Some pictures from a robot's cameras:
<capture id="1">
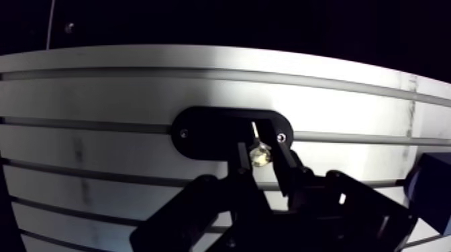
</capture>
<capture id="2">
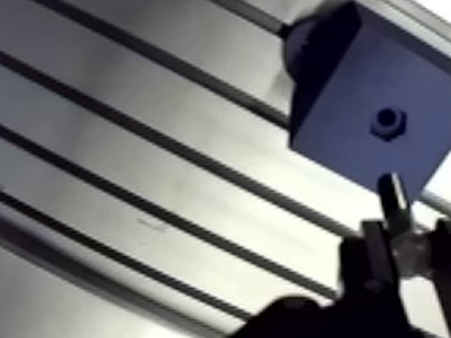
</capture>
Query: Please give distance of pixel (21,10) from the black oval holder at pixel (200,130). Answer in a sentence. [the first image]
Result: The real-world distance between pixel (21,10) and the black oval holder at pixel (200,130) is approximately 0.239 metres.
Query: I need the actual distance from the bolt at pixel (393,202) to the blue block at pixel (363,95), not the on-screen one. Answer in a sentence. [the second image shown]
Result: From the bolt at pixel (393,202) to the blue block at pixel (363,95) it is 0.107 metres.
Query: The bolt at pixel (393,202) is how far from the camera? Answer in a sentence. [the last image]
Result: Looking through the camera, the bolt at pixel (393,202) is about 0.194 metres away.
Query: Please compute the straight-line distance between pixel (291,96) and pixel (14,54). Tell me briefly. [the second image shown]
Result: Pixel (291,96) and pixel (14,54) are 0.183 metres apart.
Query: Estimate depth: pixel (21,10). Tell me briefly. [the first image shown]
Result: Along the camera's viewing axis, pixel (21,10) is 0.199 metres out.
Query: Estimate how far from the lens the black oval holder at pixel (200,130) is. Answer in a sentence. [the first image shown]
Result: The distance between the camera and the black oval holder at pixel (200,130) comes out to 0.213 metres.
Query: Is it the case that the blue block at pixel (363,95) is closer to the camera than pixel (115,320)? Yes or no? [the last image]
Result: yes
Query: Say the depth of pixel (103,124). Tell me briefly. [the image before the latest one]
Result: Looking through the camera, pixel (103,124) is about 0.227 metres away.
